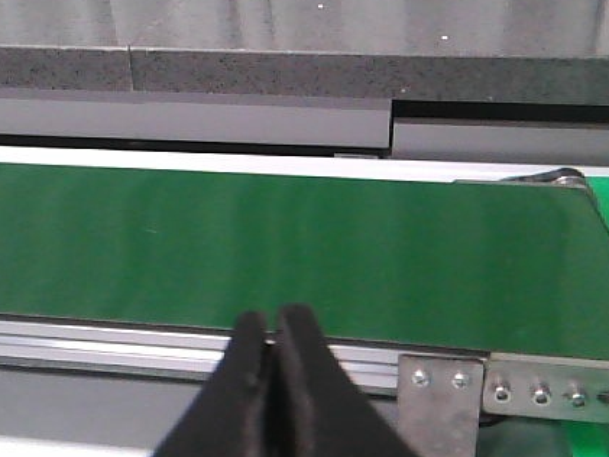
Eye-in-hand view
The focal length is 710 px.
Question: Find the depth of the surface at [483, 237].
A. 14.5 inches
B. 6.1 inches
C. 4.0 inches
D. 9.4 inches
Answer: A.

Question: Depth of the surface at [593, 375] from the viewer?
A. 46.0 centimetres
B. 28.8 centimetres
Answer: B.

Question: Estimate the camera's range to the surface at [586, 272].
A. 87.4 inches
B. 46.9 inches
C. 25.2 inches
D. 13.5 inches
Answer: D.

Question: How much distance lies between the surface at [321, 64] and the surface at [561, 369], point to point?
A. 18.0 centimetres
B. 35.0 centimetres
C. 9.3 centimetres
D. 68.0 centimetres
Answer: B.

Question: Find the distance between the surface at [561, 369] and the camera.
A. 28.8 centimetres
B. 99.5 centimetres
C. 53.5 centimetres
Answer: A.

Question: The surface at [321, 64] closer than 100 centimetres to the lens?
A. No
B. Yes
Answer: B.

